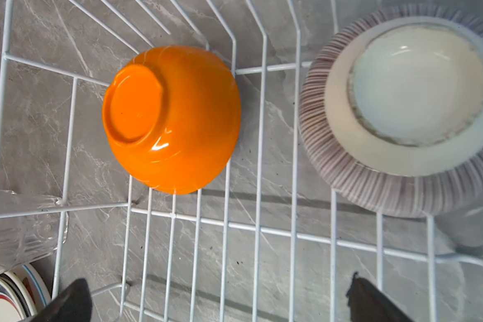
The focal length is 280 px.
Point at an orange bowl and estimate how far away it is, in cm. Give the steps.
Location: (172, 97)
Edge pixels: (153, 188), (188, 46)
Apparent span = √((188 − 153)² + (188 − 46)²) = 146 px
Actual span ≈ 10.2 cm
Distance = focal length × actual span ÷ apparent span = 280 × 10.2 ÷ 146 = 19.6 cm
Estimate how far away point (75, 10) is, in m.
0.370
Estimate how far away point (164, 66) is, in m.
0.189
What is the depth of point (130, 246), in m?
0.285
